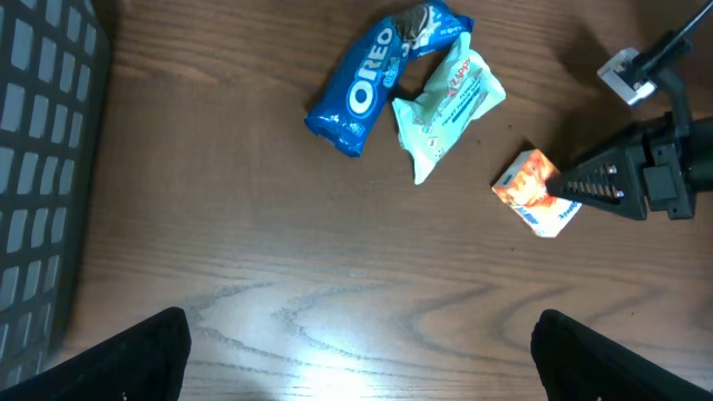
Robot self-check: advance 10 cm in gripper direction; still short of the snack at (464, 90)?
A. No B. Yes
B.
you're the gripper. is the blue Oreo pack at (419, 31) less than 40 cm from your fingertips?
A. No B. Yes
B.
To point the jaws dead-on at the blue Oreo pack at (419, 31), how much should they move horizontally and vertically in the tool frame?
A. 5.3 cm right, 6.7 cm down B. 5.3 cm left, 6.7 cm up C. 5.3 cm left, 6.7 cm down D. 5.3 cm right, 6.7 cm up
D.
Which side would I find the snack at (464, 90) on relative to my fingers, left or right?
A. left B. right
B.
